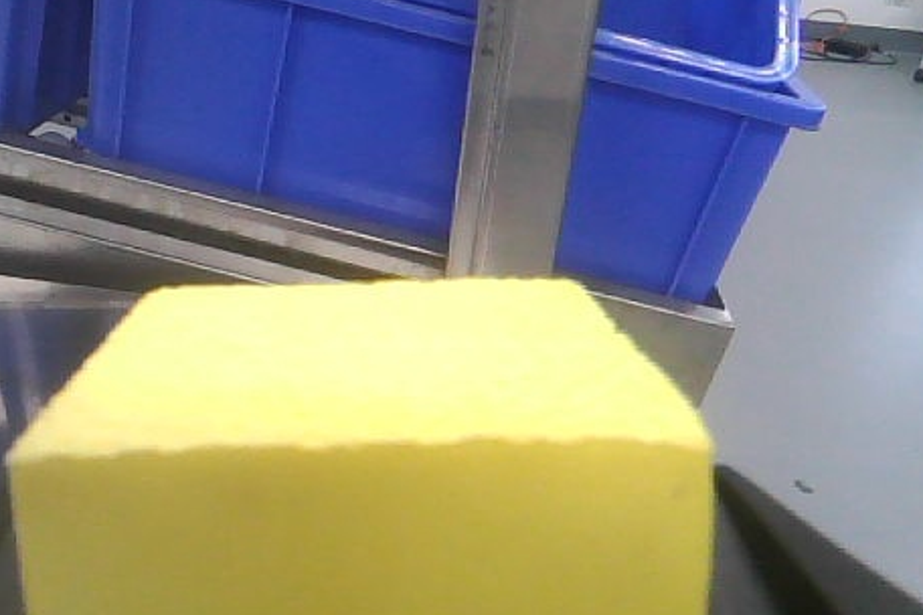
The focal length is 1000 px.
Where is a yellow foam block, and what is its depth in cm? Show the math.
Location: (353, 533)
Opposite edges: (19, 533), (709, 533)
Size in the image = 709 - 19 = 690 px
Actual size ≈ 5.3 cm
Depth = focal length * actual size / size in the image = 1000 * 5.3 / 690 = 7.7 cm
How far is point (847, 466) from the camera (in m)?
1.745
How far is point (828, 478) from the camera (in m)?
1.713
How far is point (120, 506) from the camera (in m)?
0.075
